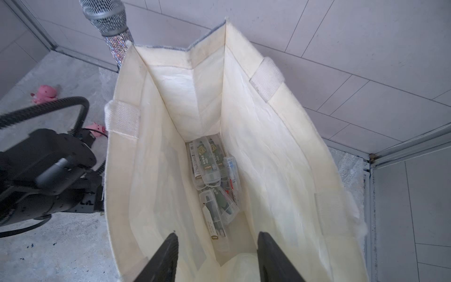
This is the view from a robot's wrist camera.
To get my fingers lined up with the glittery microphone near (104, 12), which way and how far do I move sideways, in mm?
left 144

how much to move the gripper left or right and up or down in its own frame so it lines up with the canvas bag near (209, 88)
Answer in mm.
left 19, then up 53

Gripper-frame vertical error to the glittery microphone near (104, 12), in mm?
up 143

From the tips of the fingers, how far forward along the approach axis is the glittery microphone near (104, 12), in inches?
7.2

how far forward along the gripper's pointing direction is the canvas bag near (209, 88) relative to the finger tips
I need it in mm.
229

